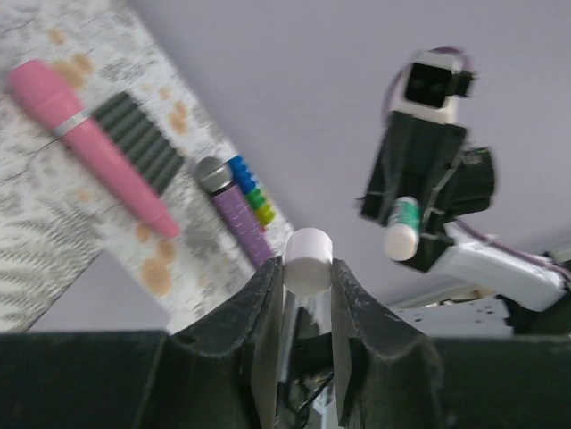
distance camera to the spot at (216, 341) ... 2.8 in
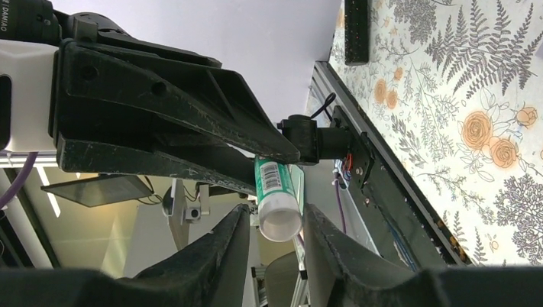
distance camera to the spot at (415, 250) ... 17.3 in
